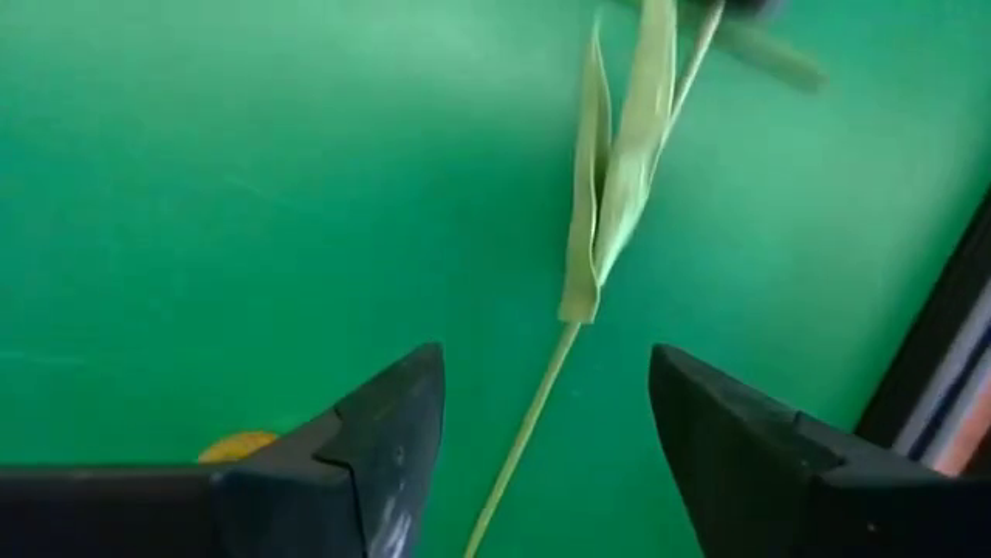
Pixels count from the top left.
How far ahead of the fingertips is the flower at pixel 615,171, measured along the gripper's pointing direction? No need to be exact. 89 mm
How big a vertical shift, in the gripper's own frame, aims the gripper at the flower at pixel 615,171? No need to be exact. up by 30 mm
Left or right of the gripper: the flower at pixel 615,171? right
